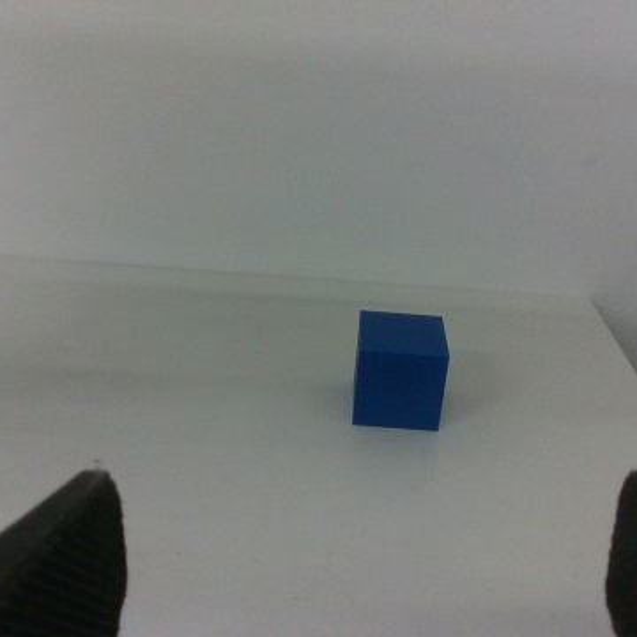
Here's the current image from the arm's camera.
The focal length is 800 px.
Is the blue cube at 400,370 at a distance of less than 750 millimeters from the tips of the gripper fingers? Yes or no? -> yes
